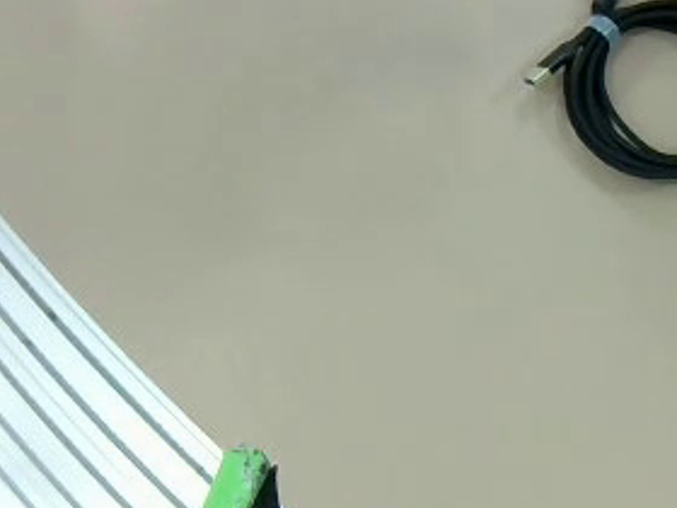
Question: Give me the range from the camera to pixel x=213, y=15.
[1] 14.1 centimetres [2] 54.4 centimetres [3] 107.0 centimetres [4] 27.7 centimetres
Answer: 2

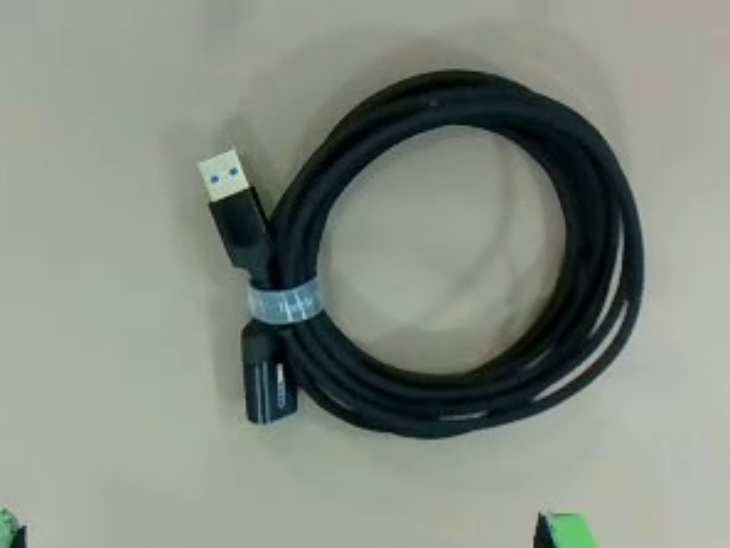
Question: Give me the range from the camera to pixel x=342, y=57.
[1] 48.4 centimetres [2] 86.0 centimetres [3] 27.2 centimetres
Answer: 3

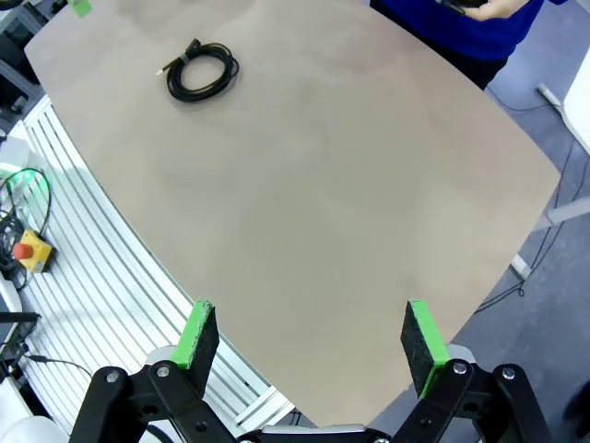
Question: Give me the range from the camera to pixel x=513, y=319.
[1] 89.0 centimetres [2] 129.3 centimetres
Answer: 2

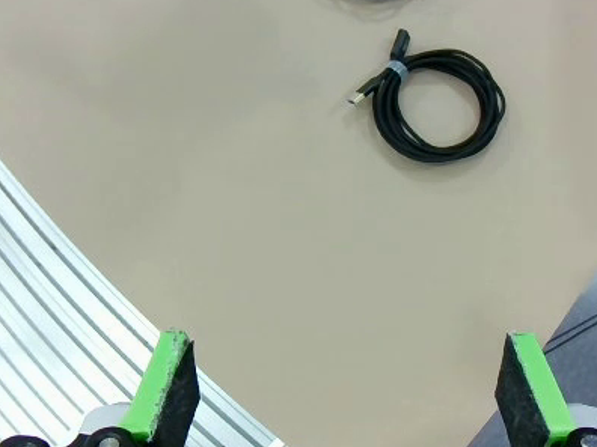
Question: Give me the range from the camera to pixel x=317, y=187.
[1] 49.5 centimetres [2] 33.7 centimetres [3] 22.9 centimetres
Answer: 1

